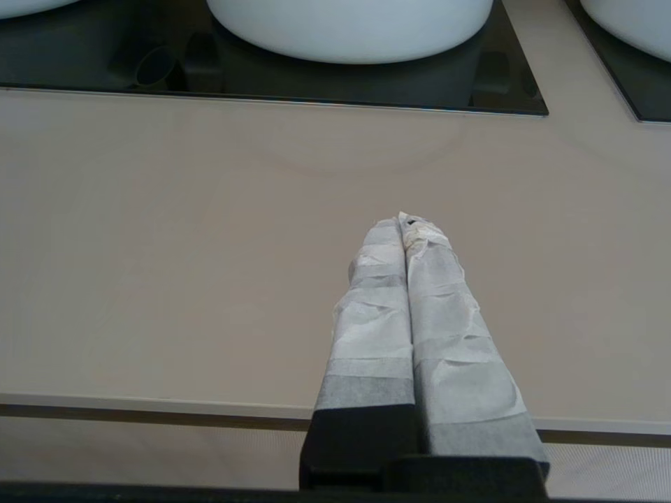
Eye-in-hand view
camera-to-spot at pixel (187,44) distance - 0.453 m
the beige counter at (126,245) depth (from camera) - 0.298 m
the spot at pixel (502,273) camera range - 0.277 m
